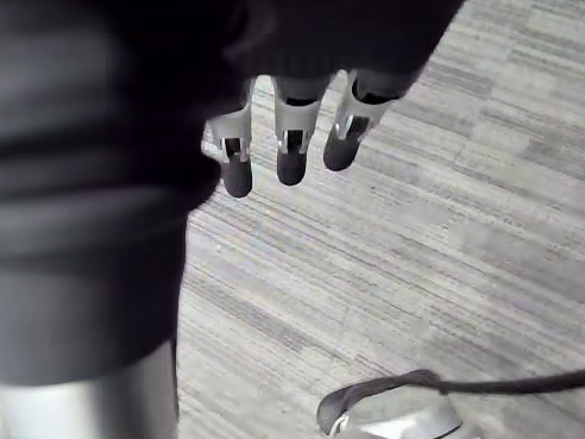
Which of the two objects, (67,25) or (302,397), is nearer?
(67,25)

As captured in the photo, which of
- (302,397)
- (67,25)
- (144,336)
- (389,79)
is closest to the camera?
(67,25)

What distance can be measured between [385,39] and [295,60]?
16 millimetres

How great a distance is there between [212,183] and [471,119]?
690mm

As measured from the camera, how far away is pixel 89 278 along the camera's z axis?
6.1 cm

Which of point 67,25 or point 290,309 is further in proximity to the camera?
point 290,309

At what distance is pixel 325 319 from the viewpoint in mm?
601

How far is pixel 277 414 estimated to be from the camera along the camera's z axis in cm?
56.8

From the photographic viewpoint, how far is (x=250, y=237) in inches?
25.56

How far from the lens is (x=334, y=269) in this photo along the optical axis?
2.034ft

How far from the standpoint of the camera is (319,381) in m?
0.577

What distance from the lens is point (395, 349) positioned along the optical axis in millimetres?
579

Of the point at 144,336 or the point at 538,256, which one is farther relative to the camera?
the point at 538,256

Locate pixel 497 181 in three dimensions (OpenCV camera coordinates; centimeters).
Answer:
(32.5, -5.8, 63.1)

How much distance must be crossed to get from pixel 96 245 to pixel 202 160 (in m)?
0.022

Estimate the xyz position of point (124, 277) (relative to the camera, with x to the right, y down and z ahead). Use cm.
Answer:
(-3.0, 1.0, 6.0)

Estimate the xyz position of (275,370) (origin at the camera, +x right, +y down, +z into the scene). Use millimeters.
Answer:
(-28, 254, 587)

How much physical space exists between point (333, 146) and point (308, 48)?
0.411 feet

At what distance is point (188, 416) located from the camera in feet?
1.907

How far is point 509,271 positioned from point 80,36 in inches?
26.16

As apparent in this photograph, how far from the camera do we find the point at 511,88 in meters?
0.668

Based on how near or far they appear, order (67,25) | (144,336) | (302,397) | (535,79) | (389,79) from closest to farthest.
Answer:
(67,25), (144,336), (389,79), (302,397), (535,79)
